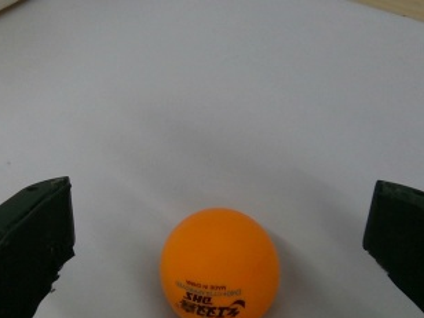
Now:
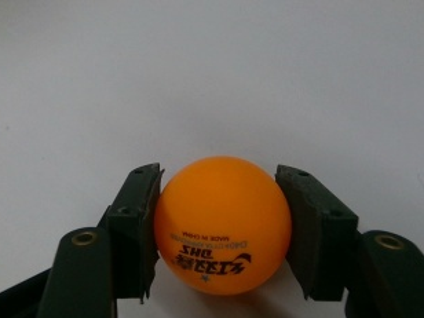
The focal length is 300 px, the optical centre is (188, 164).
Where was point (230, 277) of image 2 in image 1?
out of view
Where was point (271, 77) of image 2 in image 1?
[261, 119]
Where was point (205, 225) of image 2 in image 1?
[206, 275]
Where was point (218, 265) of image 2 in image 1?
[216, 309]
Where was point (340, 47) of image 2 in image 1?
[323, 90]
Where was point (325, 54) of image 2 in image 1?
[309, 96]
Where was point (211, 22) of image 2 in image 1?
[204, 59]
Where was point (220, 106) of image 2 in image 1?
[215, 147]
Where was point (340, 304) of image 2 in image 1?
out of view
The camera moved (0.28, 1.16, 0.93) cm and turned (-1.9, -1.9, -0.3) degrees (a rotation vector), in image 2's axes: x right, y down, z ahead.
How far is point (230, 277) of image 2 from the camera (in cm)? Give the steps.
In image 1: out of view, so can't triangulate
Estimated depth ≈ 6.3 cm
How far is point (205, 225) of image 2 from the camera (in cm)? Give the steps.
In image 1: (206, 275)
Lens distortion: small
Without the rotation = (206, 275) rotated by (1.9, 1.9, 0.3) degrees = (215, 264)
Shift in y = 264 - 225 = 39 px
Pixels from centre = 264 - 164 = 100 px
Depth = (focal length * move down - pixels from centre * move ahead) / shift = (300 * 1.16 - 100 * 0.93) / 39 = (348 - 93) / 39 = 255 / 39 = 6.5 cm
